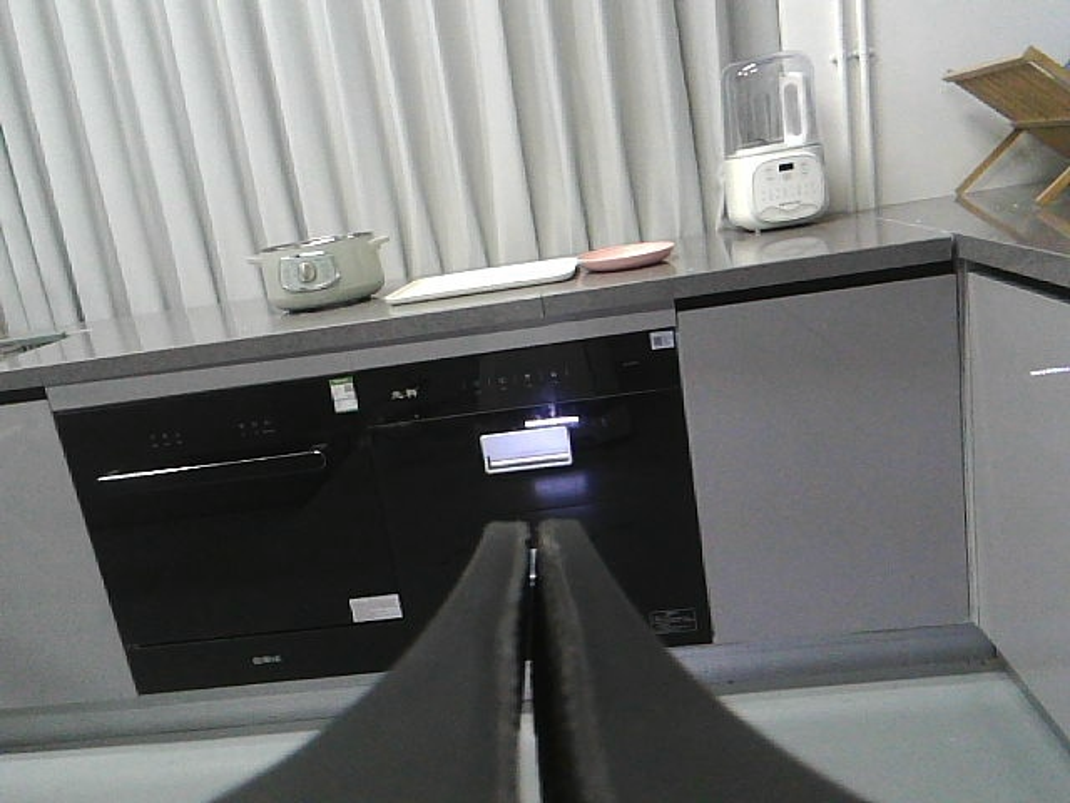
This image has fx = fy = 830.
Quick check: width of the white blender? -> 0.7 ft
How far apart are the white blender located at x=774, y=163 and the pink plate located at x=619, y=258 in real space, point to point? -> 1.5 ft
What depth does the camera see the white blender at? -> 5.7 ft
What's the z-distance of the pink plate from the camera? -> 5.1 ft
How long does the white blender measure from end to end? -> 1.2 ft
